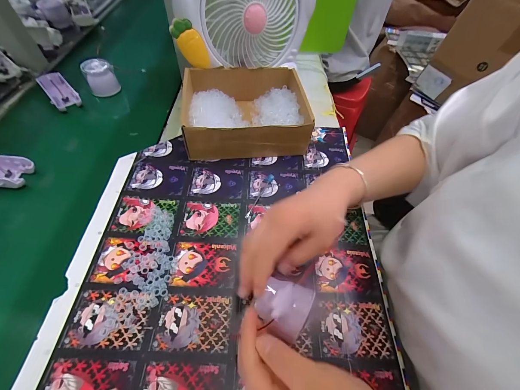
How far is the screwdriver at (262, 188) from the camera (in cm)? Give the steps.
Edge pixels: (256, 175), (249, 218)
Physical span parallel to the image plane ≈ 6.7 cm
Apparent span = √((256 - 249)² + (218 - 175)²) = 44 px
Focal length ≈ 240 px
Distance from the camera = focal length × physical span / apparent span = 240 × 6.7 / 44 = 36.5 cm
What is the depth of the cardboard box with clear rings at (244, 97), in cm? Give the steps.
Edge pixels: (180, 113), (313, 114)
Physical span parallel to the image plane ≈ 24.3 cm
Apparent span = √((313 - 180)² + (114 - 113)²) = 133 px
Distance from the camera = focal length × physical span / apparent span = 240 × 24.3 / 133 = 43.8 cm
